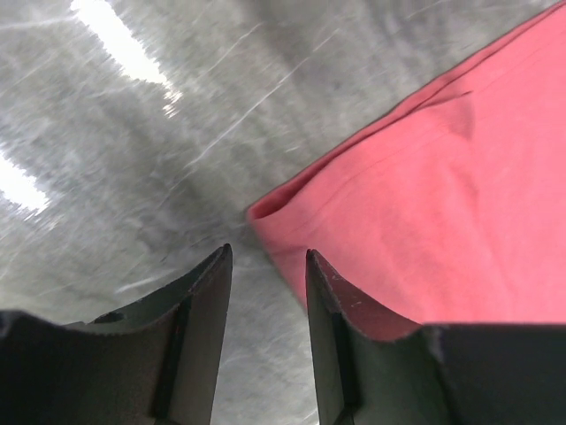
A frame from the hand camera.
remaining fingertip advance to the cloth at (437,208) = 5cm
